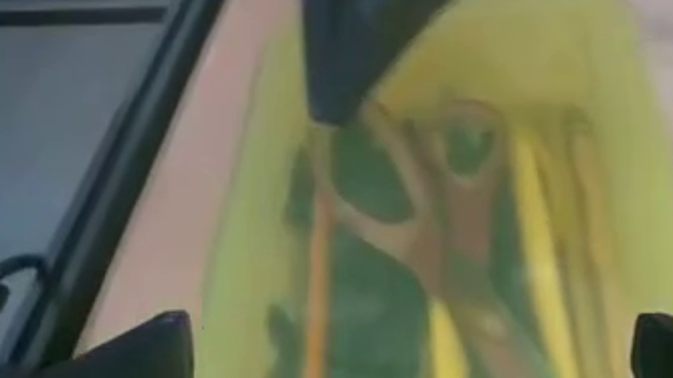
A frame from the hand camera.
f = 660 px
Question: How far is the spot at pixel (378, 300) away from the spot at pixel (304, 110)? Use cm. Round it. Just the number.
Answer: 11

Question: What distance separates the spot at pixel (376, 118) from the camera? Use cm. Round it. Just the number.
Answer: 28

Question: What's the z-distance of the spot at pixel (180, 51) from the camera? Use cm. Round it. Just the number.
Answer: 34

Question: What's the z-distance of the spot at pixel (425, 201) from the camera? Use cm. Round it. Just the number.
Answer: 25

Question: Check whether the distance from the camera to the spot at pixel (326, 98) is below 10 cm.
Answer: No

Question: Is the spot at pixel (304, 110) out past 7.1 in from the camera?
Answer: Yes

